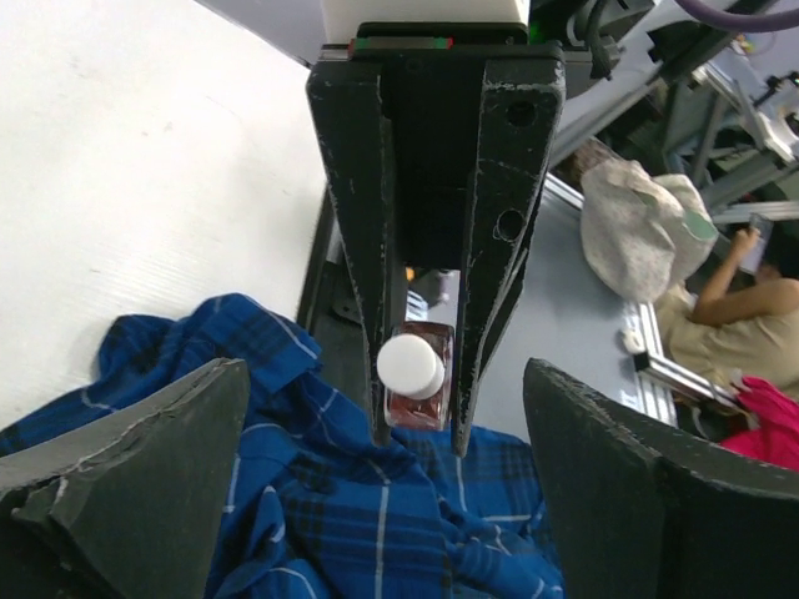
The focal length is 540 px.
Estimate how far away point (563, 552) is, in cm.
11.1
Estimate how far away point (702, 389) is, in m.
0.82
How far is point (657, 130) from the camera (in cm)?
258.1
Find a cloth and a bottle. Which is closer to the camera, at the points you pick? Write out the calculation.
Cloth: at (360, 521), depth ≈ 32.6 cm
Bottle: at (415, 358), depth ≈ 15.1 cm
Compare the depths: 15.1 < 32.6
Answer: bottle
